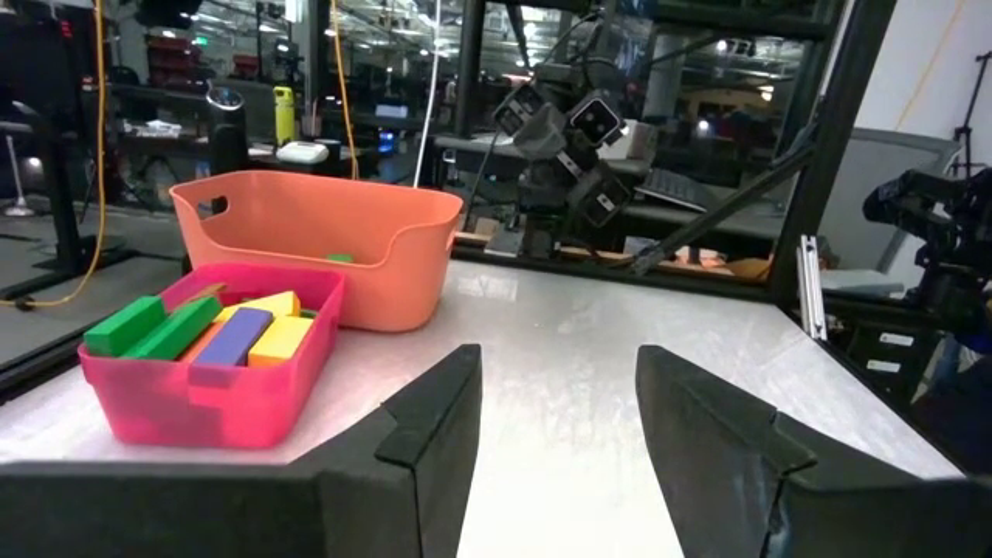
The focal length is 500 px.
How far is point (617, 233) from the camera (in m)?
1.009
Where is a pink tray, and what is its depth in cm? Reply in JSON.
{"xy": [174, 403], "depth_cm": 30.6}
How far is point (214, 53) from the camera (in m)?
2.984
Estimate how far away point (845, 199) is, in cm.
144.4
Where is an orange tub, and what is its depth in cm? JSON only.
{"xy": [301, 217], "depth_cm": 62.7}
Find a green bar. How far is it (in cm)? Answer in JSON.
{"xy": [121, 330], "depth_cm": 31.4}
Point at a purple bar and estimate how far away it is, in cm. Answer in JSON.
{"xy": [225, 354], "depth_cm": 31.5}
